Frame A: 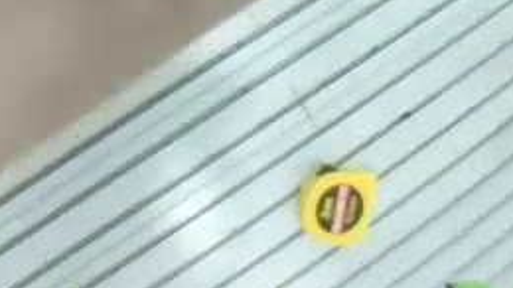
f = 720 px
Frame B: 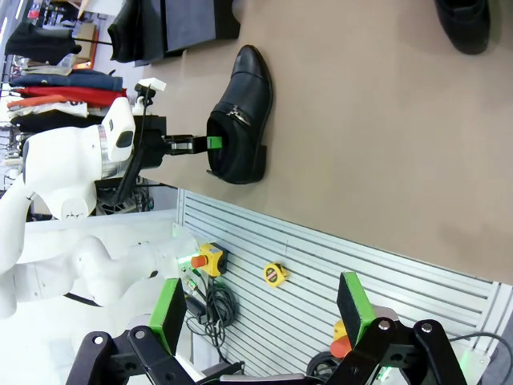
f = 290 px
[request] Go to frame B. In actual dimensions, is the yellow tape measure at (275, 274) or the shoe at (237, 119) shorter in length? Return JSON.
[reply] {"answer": "yellow tape measure"}
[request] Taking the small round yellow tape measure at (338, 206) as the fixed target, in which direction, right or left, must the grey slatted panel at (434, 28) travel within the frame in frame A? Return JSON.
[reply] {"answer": "left"}
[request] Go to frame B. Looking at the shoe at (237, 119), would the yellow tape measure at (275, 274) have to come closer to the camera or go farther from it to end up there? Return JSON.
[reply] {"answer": "closer"}
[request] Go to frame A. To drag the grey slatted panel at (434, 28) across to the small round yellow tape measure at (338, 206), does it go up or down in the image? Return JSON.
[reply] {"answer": "down"}
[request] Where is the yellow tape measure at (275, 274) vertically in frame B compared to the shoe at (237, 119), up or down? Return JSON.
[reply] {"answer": "down"}
